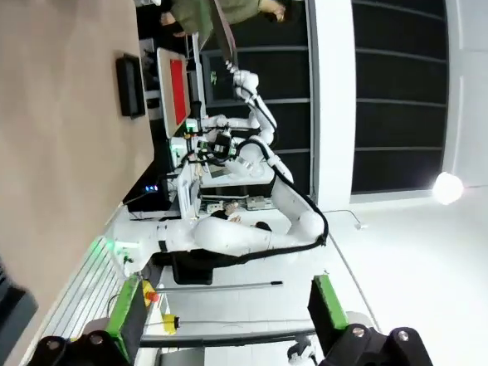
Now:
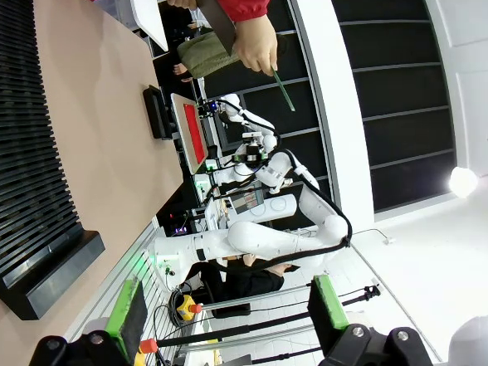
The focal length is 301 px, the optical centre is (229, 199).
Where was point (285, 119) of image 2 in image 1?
[275, 84]
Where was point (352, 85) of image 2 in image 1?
[352, 63]
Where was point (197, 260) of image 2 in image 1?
[159, 250]
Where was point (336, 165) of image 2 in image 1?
[320, 140]
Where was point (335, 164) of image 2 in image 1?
[320, 139]
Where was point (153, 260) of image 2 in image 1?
[111, 246]
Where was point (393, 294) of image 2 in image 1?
[357, 282]
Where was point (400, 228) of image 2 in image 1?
[374, 215]
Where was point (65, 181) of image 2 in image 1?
out of view
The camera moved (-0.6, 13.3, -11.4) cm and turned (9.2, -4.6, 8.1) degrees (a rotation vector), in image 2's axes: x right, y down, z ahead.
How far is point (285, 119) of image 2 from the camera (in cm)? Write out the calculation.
In image 1: (275, 84)
Lens distortion: too large to triangulate
Depth ≈ 487.6 cm
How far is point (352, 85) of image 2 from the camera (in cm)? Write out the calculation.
In image 1: (352, 63)
Lens distortion: too large to triangulate
Depth ≈ 440.0 cm
